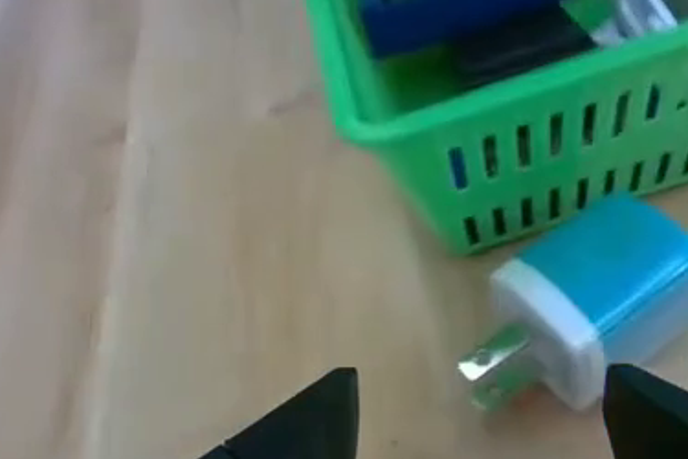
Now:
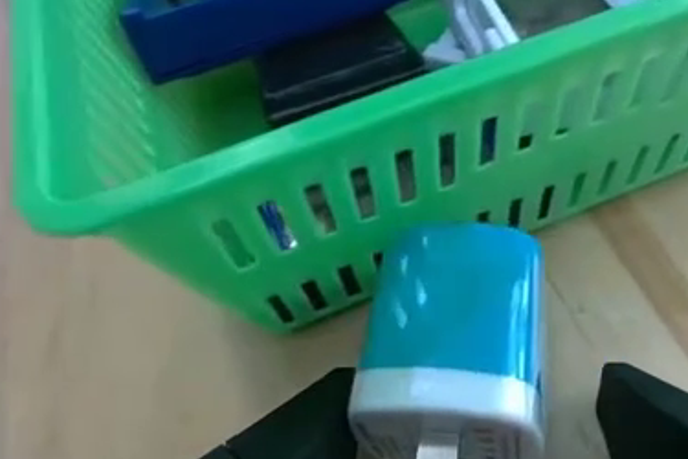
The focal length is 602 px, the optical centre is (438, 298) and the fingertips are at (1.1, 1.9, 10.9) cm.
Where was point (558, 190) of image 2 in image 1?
out of view
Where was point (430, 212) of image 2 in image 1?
[602, 156]
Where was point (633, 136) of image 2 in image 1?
out of view
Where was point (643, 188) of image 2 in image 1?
out of view
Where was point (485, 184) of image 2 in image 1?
[647, 136]
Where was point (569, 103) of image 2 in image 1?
out of view
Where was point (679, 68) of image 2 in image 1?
out of view
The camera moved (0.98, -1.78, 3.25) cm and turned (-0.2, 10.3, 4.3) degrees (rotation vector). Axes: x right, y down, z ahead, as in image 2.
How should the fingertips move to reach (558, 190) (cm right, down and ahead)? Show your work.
In image 1: out of view, so can't triangulate
Estimated depth ≈ 11.5 cm
Right of the camera = (x - centre x) * depth / focal length = (558 - 438) * 11.5 / 602 = 2.3 cm
Down from the camera = (y - centre y) * depth / focal length = (190 - 298) * 11.5 / 602 = -2.1 cm
Offset = (right, down, depth) - fingertips = (2.3, -2.1, 11.5) - (1.1, 1.9, 10.9) = (1.2, -4.0, 0.6) cm
Would closing now pinch that exact spot? no
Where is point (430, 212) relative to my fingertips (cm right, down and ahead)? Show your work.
In image 1: (602, 156)
Lens distortion: small
Corrected for the turn = (602, 156) rotated by (0.2, -10.3, -4.3) degrees = (479, 151)
Shift in y = 151 - 212 = -61 px
Pixels from centre = 151 - 298 = -147 px
Depth = (focal length * move down - pixels from centre * move ahead) / shift = (602 * (-1.78) - (-147) * 3.25) / (-61) = (-1071.56 - (-477.75)) / (-61) = -593.81 / (-61) = 9.7 cm
Right of the camera = (x - centre x) * depth / focal length = (430 - 438) * 9.7 / 602 = -0.1 cm
Down from the camera = (y - centre y) * depth / focal length = (212 - 298) * 9.7 / 602 = -1.4 cm
Offset = (right, down, depth) - fingertips = (-0.1, -1.4, 9.7) - (1.1, 1.9, 10.9) = (-1.2, -3.3, -1.2) cm
Would closing now pinch that exact spot? no
